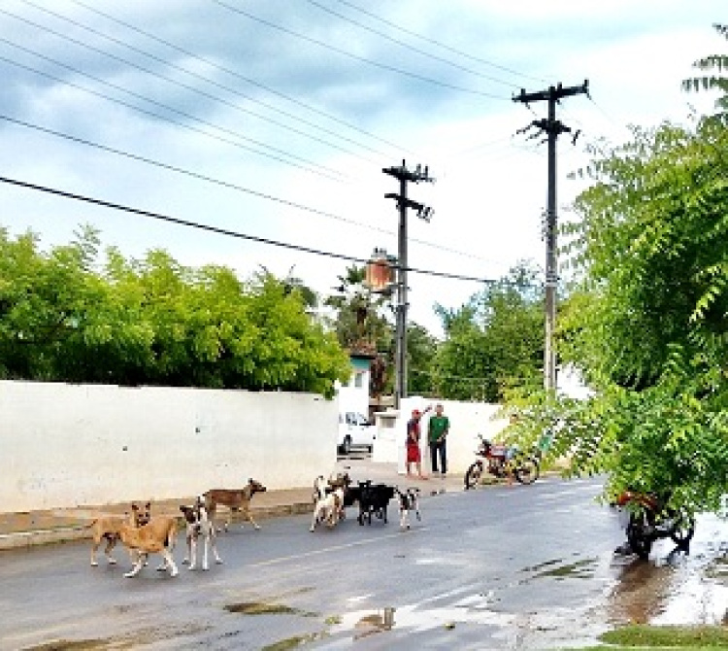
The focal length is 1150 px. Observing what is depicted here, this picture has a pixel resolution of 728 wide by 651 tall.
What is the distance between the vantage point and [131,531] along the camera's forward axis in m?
13.9

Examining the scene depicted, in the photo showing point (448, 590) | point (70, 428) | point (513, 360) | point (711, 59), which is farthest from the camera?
point (513, 360)

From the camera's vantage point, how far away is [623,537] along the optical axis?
19.0 meters

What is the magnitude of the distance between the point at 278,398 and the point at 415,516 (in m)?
5.63

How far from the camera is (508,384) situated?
9.52m

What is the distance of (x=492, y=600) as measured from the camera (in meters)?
12.9

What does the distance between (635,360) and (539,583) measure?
606cm

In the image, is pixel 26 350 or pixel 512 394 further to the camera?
pixel 26 350

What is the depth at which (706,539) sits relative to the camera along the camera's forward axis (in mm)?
19328

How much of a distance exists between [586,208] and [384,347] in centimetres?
6388

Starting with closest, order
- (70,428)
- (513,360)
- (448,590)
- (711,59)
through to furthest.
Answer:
(711,59), (448,590), (70,428), (513,360)

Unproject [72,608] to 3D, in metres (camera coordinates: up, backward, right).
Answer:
(-2.85, -11.55, -2.94)

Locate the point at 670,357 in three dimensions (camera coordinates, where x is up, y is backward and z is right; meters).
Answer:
(-0.24, -8.60, 2.30)

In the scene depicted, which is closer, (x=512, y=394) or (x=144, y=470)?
(x=512, y=394)

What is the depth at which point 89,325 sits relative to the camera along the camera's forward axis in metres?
21.0

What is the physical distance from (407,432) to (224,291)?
8.91 metres

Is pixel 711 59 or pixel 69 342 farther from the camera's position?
pixel 69 342

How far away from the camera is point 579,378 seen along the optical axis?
9703 millimetres

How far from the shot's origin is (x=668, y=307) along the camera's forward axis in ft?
29.0

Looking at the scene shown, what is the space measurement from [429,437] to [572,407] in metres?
23.5

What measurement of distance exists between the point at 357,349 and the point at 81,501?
144 ft

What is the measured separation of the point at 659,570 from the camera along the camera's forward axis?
15648 millimetres

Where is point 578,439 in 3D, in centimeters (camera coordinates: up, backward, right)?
(-87, -877, 164)
